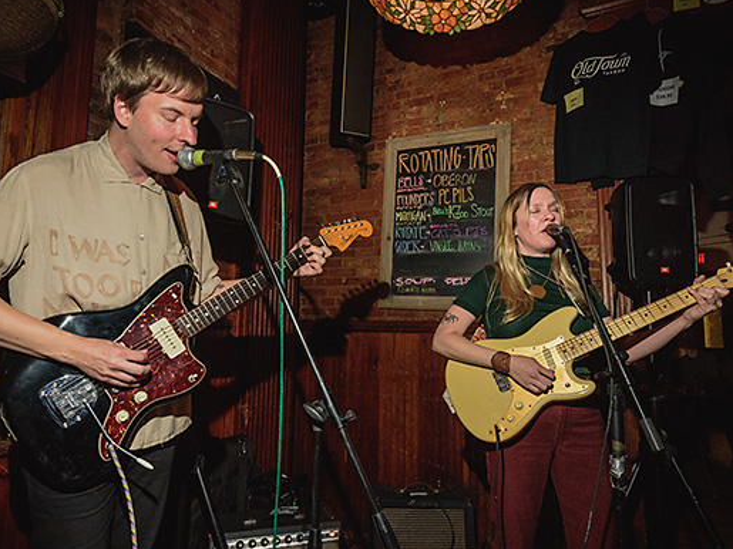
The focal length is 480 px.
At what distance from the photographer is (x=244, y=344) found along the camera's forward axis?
332 cm

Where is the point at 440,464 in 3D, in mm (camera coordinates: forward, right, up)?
(3369, 507, -1316)

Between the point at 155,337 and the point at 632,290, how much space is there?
110 inches

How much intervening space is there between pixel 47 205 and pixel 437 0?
95.0 inches

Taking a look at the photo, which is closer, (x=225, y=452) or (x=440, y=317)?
(x=225, y=452)

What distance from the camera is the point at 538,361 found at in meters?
2.20

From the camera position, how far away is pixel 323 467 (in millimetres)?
3625

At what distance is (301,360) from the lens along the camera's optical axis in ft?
12.2

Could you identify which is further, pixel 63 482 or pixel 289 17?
pixel 289 17

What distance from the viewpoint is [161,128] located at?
160 cm

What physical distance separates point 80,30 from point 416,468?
3.38 metres

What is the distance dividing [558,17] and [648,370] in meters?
2.51

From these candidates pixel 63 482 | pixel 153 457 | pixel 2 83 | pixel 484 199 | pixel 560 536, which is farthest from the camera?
pixel 484 199

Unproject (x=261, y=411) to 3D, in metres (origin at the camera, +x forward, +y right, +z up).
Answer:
(3.40, -0.75, -0.98)

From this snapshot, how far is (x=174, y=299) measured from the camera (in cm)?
163

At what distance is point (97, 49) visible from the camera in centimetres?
262

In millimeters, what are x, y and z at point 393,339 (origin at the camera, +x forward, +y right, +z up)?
(3613, 197, -484)

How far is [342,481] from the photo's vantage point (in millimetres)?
3582

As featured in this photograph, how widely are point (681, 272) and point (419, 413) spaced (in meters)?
1.85

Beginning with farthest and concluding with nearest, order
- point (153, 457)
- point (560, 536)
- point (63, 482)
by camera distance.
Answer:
1. point (560, 536)
2. point (153, 457)
3. point (63, 482)

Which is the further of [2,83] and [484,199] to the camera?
[484,199]

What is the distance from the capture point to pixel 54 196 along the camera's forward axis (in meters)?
1.47

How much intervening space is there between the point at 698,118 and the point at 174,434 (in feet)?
11.2
